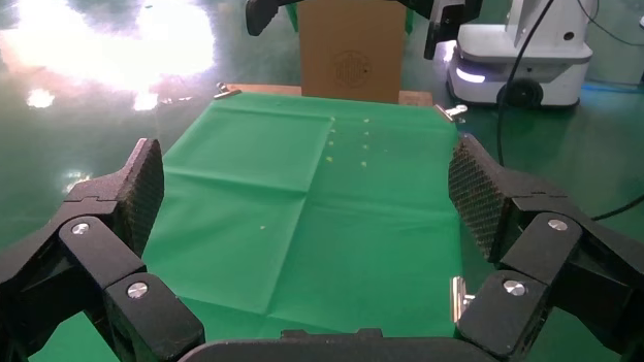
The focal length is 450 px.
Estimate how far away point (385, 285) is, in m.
0.662
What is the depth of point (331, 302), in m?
0.634
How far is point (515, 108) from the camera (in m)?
2.118
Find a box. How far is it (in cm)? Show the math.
Location: (353, 27)
Edge pixels: (300, 43), (403, 52)
Apparent size = √((403 - 300)² + (52 - 43)²) = 103 px
Real size ≈ 38.9 cm
Distance = focal length · real size / apparent size = 450 · 38.9 / 103 = 170.0 cm
